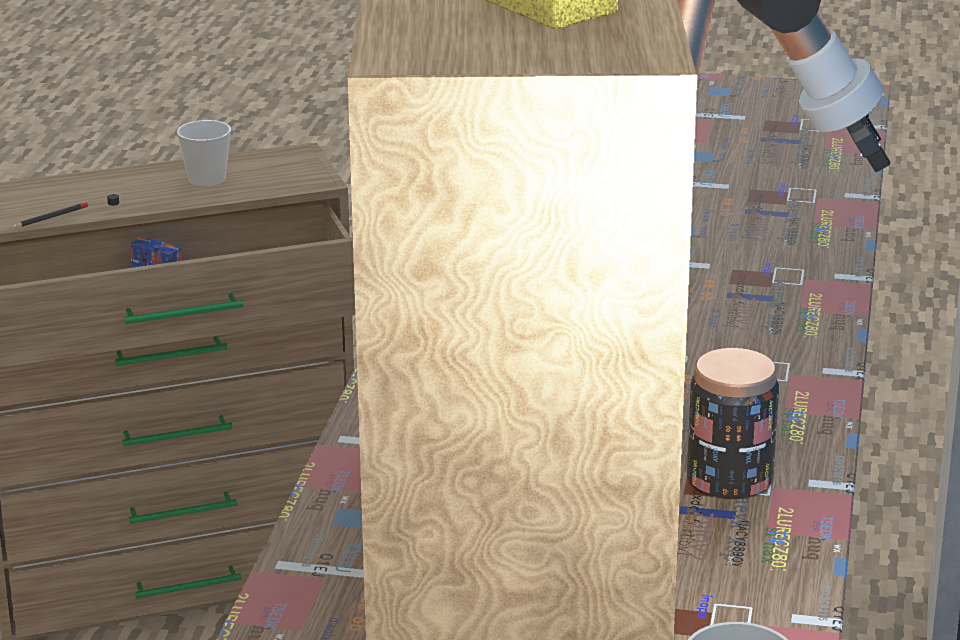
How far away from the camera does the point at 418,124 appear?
1.655 m

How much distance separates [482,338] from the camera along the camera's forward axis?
173.5 centimetres

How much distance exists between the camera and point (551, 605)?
6.054ft

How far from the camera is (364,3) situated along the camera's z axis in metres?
1.785

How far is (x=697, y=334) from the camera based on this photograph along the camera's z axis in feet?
8.232

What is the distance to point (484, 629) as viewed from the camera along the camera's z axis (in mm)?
1855

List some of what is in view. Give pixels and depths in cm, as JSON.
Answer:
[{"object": "jar", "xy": [732, 423], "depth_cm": 215.5}]

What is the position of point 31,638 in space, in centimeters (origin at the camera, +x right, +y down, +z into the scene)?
(-69.2, 49.1, 351.2)

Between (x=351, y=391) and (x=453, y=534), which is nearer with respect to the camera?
(x=453, y=534)

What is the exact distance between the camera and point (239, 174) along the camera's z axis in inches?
133.61

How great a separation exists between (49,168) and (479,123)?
364.4cm

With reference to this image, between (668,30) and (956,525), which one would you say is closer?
(668,30)

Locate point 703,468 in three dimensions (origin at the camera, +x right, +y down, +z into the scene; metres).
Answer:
(0.215, 0.143, 2.191)

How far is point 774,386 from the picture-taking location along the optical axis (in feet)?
7.123

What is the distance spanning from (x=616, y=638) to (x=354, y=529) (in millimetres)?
378

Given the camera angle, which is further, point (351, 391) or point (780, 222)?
point (780, 222)

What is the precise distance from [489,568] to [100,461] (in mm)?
1674

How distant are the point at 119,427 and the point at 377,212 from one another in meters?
1.778
